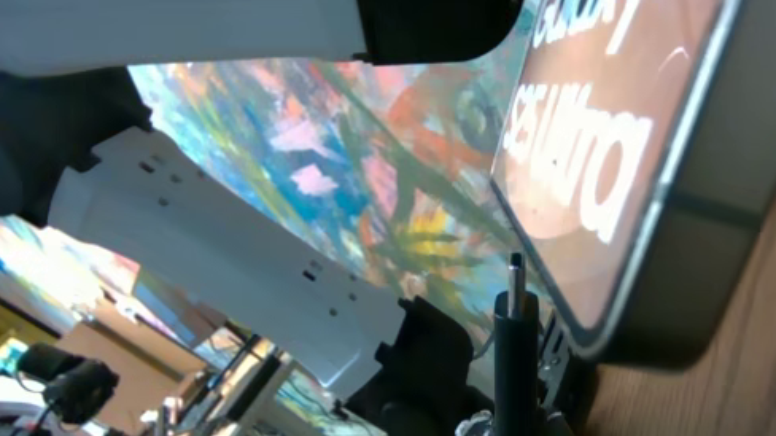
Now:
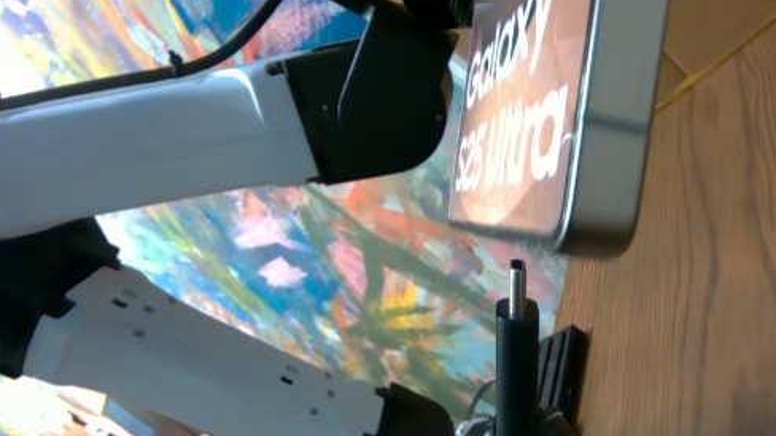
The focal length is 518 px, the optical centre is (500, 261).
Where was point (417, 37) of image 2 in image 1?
moved
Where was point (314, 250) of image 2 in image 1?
[347, 162]
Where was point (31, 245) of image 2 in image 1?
[60, 88]
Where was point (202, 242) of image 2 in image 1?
[238, 139]
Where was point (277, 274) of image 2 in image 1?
[308, 181]
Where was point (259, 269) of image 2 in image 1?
[292, 174]
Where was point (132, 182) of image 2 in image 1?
[169, 25]
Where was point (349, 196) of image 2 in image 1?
[389, 110]
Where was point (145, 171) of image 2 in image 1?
[184, 13]
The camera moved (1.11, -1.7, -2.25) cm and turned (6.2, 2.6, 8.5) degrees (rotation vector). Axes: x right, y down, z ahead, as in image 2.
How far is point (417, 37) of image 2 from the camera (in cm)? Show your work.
Match in image 1: it moved, so can't triangulate
Estimated depth ≈ 21.8 cm
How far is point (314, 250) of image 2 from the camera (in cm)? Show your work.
Match in image 1: (347, 162)
Lens distortion: small
Corrected for the turn = (347, 162) rotated by (-6.2, -2.6, -8.5) degrees = (314, 243)
Shift in y = 243 − 250 = -7 px, too small to triangulate
Estimated depth ≈ 118.7 cm
